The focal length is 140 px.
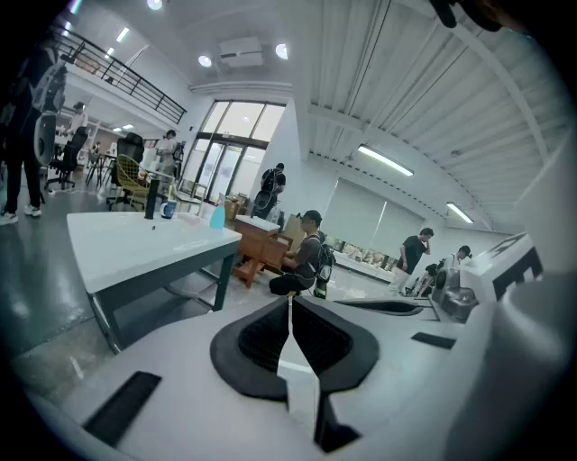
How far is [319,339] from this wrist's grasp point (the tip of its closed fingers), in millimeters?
44

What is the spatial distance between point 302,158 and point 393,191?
3.03m

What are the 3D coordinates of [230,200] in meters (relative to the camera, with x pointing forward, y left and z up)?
(3.457, 1.598, 0.812)

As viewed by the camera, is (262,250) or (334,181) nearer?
(262,250)

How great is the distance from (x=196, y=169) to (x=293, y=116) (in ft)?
12.54

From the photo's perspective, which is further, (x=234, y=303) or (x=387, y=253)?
(x=387, y=253)

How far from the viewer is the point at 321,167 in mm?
3700

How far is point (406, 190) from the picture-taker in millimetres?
3382

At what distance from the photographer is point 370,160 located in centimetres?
289.4

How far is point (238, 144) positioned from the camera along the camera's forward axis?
4057 millimetres

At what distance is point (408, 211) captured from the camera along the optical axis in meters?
3.66

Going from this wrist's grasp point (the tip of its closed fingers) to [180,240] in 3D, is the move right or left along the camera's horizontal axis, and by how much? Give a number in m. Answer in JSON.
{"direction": "left", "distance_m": 0.394}

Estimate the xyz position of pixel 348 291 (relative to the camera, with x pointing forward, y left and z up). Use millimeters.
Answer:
(2514, -1190, -1241)

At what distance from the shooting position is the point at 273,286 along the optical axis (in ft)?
4.88

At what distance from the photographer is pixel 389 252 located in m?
3.88

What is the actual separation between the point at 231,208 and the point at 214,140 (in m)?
3.08

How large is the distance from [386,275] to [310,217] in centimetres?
397.7

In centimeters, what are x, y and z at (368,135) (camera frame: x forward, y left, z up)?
(180.8, -129.9, 157.7)

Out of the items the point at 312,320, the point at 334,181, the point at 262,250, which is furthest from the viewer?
the point at 334,181

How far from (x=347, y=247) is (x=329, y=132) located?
313.2cm

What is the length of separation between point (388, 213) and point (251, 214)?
4176 millimetres

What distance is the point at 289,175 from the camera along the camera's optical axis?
3741 millimetres

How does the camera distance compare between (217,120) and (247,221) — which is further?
(217,120)

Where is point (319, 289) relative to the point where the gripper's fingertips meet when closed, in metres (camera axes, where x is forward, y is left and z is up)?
(1.404, -0.343, -0.645)

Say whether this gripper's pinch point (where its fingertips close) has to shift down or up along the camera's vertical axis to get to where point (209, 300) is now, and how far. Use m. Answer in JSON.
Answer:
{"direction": "down", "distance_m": 0.563}

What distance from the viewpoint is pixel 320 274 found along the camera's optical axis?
1487mm

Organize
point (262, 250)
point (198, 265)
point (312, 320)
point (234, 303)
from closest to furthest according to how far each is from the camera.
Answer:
point (312, 320)
point (198, 265)
point (234, 303)
point (262, 250)
